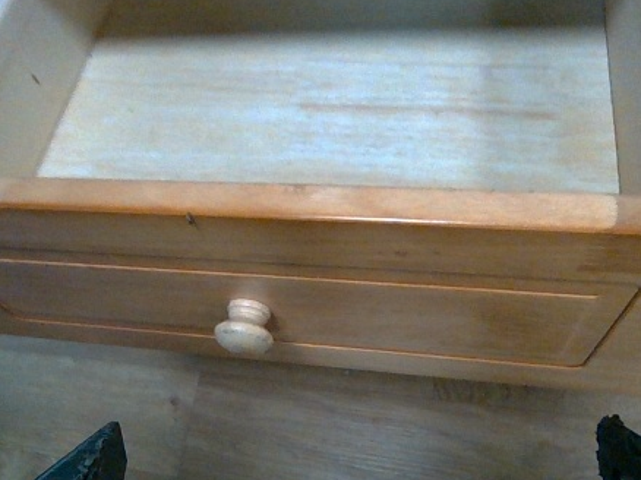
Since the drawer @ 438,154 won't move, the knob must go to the right in the image to meet it.
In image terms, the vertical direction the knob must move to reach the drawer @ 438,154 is up.
